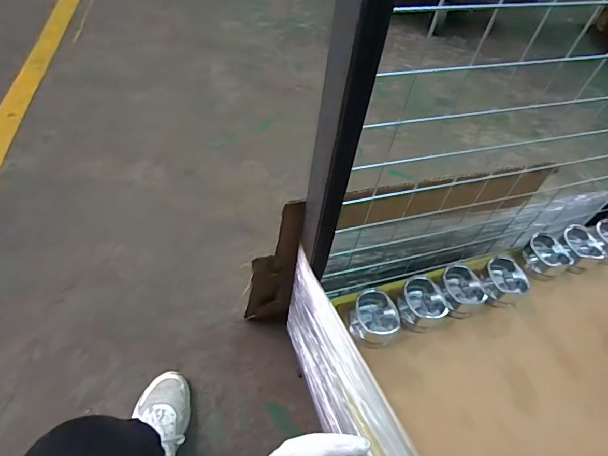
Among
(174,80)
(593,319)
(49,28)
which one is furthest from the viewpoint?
(49,28)

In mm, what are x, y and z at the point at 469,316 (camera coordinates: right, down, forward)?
(279, 150, 683)

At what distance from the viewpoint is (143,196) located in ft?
3.47

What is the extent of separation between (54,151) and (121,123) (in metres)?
0.21

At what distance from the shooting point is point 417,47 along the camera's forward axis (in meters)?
1.67

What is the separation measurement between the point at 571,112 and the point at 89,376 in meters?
1.53

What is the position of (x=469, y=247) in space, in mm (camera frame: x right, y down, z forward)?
(298, 36, 729)

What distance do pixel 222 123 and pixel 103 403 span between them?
864mm

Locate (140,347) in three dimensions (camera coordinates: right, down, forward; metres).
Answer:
(-0.340, 0.248, 0.840)

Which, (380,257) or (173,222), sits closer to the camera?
(380,257)

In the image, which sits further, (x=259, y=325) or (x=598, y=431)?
(x=259, y=325)

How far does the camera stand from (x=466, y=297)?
669 mm

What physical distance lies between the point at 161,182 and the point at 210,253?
26.2cm

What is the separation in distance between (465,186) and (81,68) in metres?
1.40

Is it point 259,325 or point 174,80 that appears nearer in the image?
point 259,325

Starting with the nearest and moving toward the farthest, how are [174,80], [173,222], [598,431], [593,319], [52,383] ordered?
[598,431] < [593,319] < [52,383] < [173,222] < [174,80]

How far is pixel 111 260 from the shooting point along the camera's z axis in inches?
36.79

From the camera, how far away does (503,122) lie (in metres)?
1.44

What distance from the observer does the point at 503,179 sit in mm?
583

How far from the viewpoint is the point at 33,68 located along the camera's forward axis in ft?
4.58

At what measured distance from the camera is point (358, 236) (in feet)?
1.91

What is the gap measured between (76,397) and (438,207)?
0.74m

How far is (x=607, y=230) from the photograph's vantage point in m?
0.80
